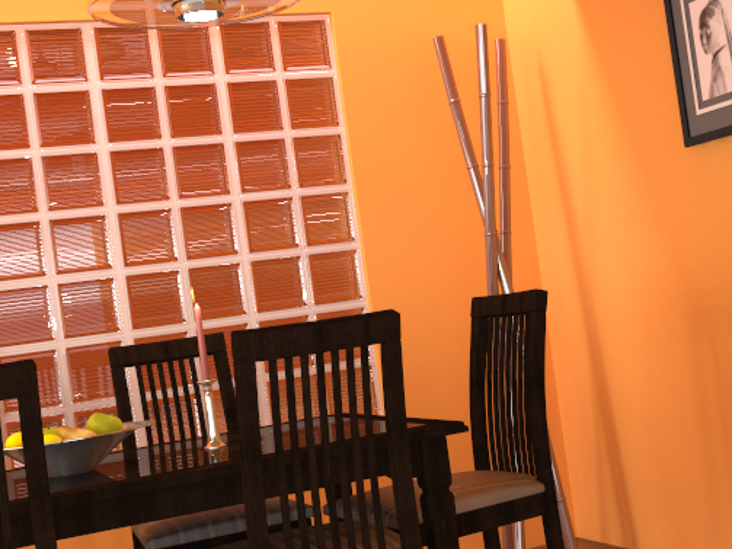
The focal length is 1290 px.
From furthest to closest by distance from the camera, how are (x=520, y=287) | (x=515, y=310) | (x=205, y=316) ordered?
(x=520, y=287) → (x=205, y=316) → (x=515, y=310)

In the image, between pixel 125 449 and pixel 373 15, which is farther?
pixel 373 15

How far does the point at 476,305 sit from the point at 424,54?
129 centimetres

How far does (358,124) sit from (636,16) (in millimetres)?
933

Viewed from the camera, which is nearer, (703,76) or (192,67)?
(703,76)

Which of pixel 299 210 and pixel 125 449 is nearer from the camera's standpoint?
pixel 125 449

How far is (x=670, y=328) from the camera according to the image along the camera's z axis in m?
3.45

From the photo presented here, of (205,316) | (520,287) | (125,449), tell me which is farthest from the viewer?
(520,287)

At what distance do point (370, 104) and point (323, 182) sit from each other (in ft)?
0.94

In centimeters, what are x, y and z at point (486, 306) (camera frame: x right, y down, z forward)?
(28, 7, 295)

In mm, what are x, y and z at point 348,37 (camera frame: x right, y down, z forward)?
(-52, -723, 3938)

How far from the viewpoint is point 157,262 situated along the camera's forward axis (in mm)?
3698

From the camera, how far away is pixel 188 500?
2.26 metres

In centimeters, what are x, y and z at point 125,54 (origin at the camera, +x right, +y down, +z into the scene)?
(-68, -62, 372)

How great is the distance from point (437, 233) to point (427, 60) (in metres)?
0.54

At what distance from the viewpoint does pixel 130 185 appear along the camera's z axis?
3697 mm

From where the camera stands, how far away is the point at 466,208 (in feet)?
13.2

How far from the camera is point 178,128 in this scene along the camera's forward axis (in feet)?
12.3

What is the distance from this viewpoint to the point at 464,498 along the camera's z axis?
8.55ft

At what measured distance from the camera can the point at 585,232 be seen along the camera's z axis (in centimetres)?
381

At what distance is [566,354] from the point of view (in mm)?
4005

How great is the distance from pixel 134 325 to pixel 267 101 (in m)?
0.76

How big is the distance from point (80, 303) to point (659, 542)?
1754 mm
